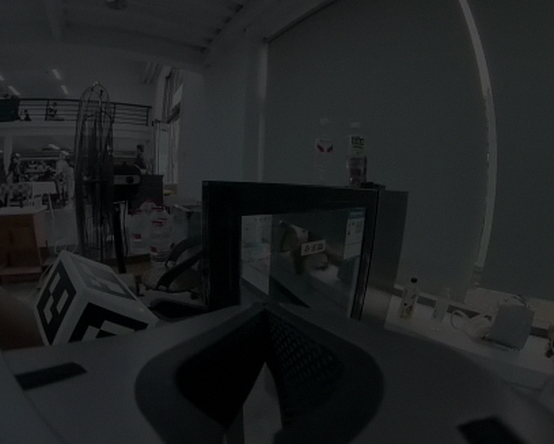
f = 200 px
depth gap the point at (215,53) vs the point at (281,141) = 0.34 metres
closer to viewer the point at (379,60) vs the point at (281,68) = the point at (379,60)
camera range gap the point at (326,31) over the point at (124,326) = 1.10 metres
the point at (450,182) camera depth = 0.87 metres
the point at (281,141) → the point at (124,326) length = 1.83 metres
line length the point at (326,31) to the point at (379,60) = 0.59 metres
